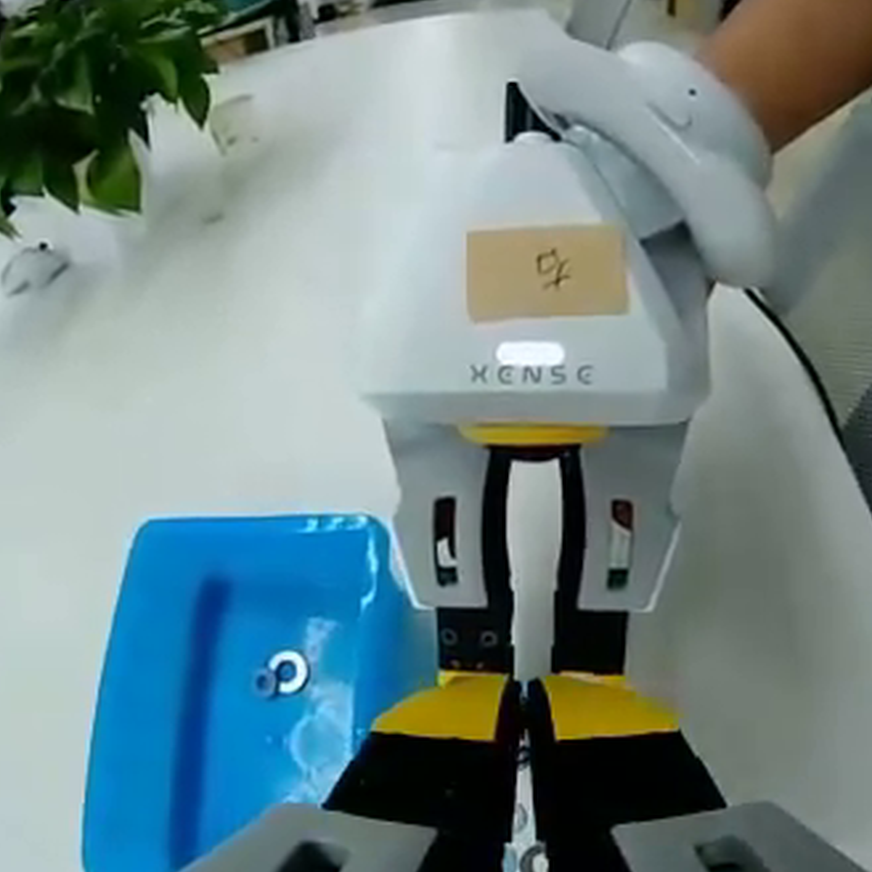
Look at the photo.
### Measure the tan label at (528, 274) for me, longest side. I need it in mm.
End to end, the tan label at (528, 274) spans about 25 millimeters.

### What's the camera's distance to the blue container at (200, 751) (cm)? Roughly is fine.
The range from the camera to the blue container at (200, 751) is 19 centimeters.

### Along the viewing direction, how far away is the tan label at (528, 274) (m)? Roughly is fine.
From the viewpoint of this photo, the tan label at (528, 274) is 0.09 meters away.

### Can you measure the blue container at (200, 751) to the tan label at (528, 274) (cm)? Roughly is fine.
The tan label at (528, 274) lies at a distance from the blue container at (200, 751) of about 24 centimeters.

